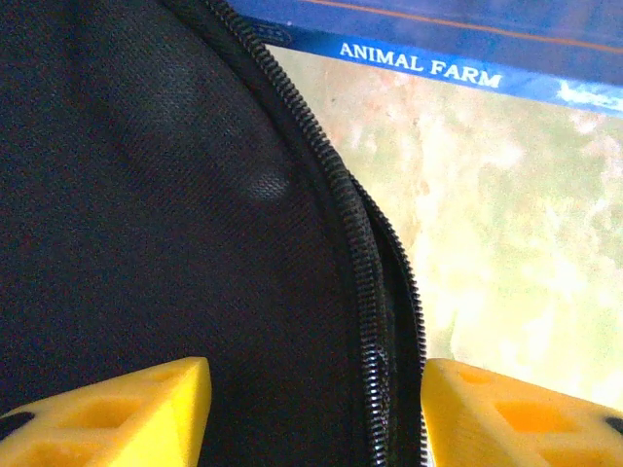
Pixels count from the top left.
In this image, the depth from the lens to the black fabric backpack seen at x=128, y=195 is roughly 12 cm.
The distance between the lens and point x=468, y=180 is 19 cm.
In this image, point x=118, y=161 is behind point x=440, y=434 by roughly 4 cm.
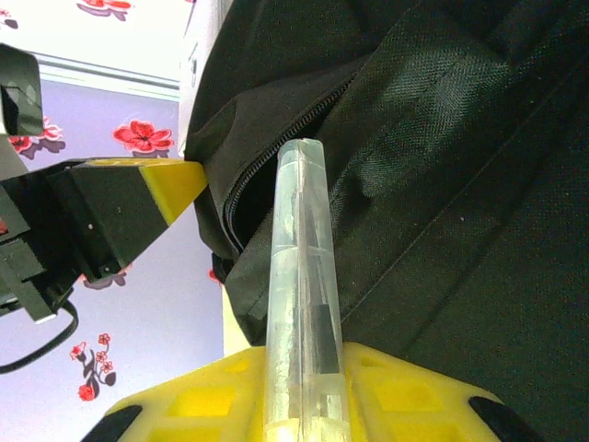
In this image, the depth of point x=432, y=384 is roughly 7 cm.
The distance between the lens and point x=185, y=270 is 76 cm.
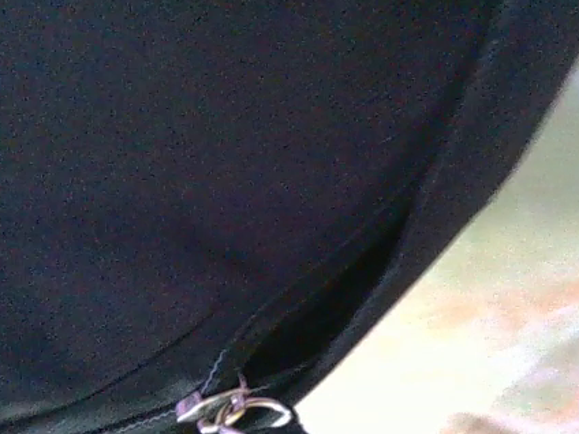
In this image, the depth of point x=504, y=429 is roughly 16 cm.
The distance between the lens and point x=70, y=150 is 19 cm.
